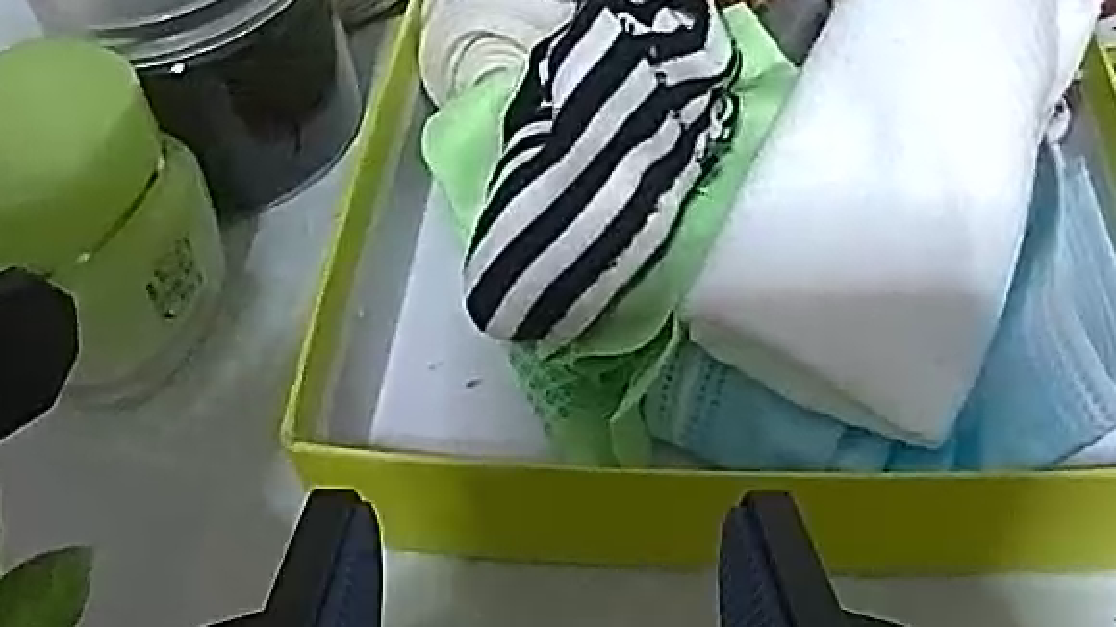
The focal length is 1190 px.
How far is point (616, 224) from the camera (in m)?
0.193
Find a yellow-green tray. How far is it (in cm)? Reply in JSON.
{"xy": [901, 524], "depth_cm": 17.7}
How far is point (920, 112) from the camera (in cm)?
19.0
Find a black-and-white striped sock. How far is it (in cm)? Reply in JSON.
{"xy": [593, 149], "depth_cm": 19.1}
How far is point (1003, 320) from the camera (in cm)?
18.2
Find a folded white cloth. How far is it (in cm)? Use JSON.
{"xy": [905, 133], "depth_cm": 18.9}
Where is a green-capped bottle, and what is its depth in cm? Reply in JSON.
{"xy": [77, 191], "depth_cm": 19.8}
